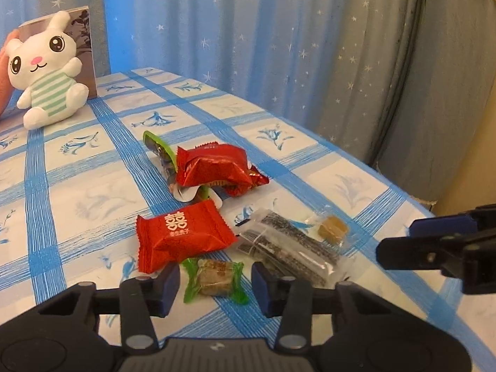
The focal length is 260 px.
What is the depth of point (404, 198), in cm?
25.0
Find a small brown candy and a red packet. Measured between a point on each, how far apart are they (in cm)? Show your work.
Small brown candy: pixel (332, 229), depth ≈ 20.1 cm
Red packet: pixel (182, 238), depth ≈ 17.1 cm
Difference in the image plane ≈ 11.8 cm
Depth difference = 20.1 - 17.1 = 3.0 cm
Straight-line distance = sqrt(difference in the image plane^2 + depth difference^2) = sqrt(11.8^2 + 3.0^2) = 12.2 cm
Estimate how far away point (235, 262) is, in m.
0.187
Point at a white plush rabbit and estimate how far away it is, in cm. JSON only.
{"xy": [48, 75], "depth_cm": 30.3}
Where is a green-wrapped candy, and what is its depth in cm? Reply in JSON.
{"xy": [215, 281], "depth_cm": 16.0}
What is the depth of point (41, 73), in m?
0.296
